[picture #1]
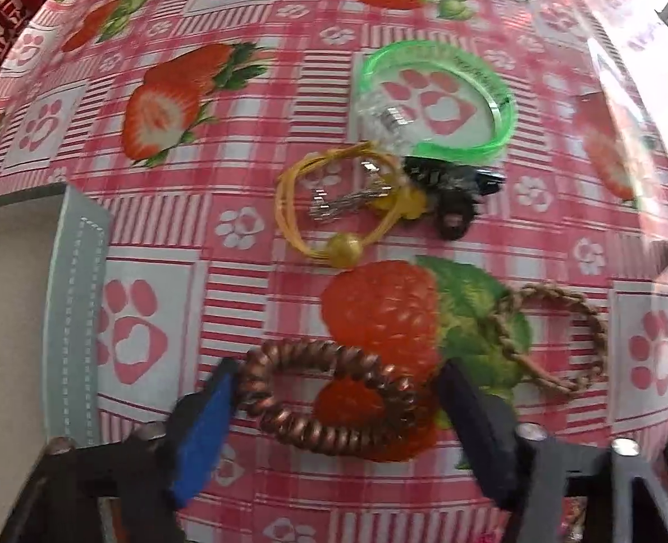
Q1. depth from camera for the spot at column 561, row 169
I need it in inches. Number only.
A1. 5.6

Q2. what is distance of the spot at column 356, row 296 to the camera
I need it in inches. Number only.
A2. 5.1

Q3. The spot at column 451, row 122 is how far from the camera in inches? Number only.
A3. 5.8

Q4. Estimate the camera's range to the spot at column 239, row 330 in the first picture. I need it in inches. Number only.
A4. 5.0

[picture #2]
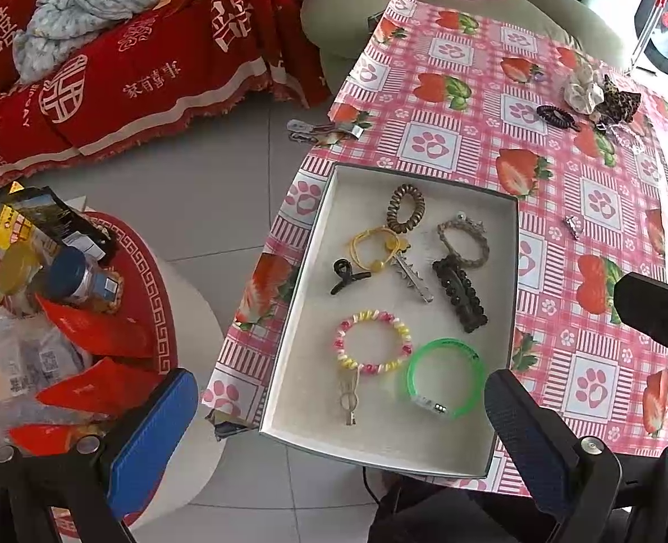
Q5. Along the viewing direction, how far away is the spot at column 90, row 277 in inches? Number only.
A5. 19.8

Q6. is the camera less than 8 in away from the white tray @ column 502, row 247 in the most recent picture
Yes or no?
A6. No

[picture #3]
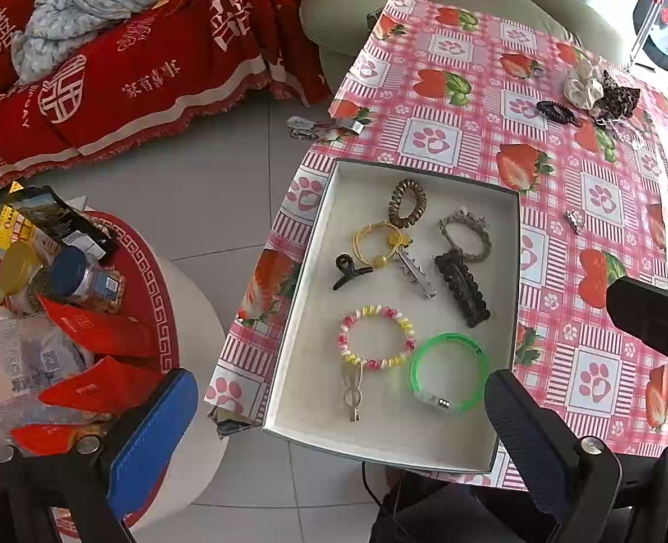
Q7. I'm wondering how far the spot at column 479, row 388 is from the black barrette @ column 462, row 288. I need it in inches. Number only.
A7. 4.0

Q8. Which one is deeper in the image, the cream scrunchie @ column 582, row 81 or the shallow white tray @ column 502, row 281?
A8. cream scrunchie

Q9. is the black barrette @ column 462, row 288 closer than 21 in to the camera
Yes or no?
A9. Yes

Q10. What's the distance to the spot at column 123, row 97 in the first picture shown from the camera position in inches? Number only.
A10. 6.3

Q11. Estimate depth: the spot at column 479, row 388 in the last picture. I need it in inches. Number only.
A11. 11.7

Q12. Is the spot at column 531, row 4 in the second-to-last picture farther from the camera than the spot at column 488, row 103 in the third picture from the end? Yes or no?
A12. Yes

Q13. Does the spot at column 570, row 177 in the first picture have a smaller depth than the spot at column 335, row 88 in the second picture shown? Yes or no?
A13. Yes

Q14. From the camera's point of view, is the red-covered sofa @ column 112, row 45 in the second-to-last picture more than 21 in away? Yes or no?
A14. Yes

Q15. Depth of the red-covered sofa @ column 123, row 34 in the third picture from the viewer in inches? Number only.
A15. 31.8

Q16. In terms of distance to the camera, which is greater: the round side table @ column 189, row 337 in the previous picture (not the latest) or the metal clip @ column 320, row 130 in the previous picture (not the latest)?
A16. round side table

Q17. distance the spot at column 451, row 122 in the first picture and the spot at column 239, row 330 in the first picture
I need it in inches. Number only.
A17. 5.2

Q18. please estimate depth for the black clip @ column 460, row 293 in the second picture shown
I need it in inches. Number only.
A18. 13.1

